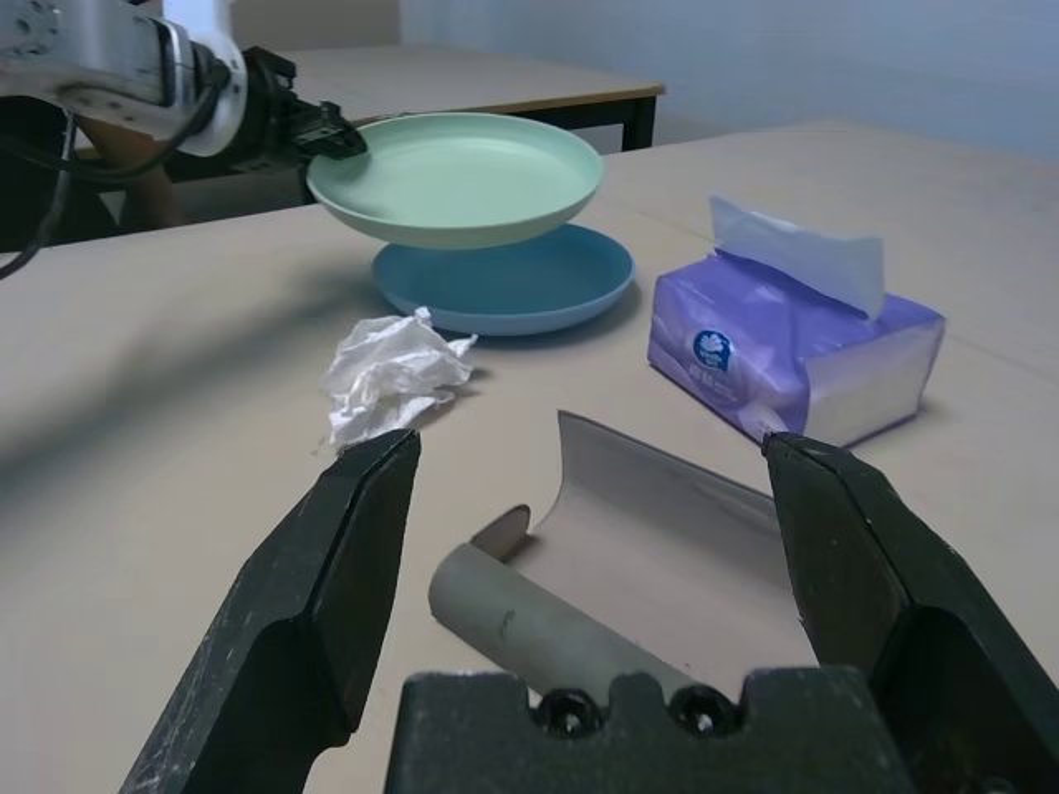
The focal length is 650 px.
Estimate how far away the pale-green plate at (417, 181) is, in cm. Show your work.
True size ~ 19.0 cm
Edge pixels: (308, 181), (599, 181)
Size in the image = 599 - 308 = 291 px
Depth = focal length * true size / size in the image = 650 * 19.0 / 291 = 42.4 cm
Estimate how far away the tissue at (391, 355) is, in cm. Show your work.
True size ~ 5.9 cm
Edge pixels: (380, 318), (412, 421)
Size in the image = sqrt((412 - 380)**2 + (421 - 318)**2) = 108 px
Depth = focal length * true size / size in the image = 650 * 5.9 / 108 = 35.5 cm
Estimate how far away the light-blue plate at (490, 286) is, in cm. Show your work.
True size ~ 17.5 cm
Edge pixels: (387, 298), (632, 270)
Size in the image = sqrt((632 - 387)**2 + (298 - 270)**2) = 247 px
Depth = focal length * true size / size in the image = 650 * 17.5 / 247 = 46.1 cm
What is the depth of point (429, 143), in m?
0.497
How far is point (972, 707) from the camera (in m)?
0.070
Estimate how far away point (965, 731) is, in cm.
7.1
